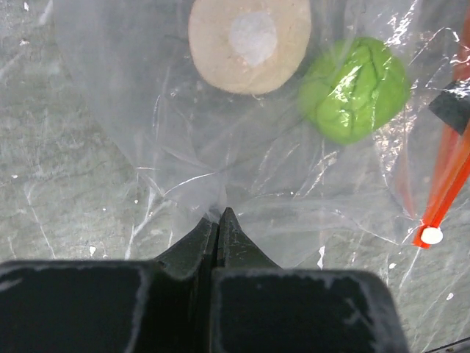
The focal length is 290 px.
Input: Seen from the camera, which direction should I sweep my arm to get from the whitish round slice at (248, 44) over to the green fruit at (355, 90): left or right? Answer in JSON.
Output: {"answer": "right"}
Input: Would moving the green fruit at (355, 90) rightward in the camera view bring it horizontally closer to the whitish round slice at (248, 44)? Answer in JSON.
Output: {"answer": "no"}
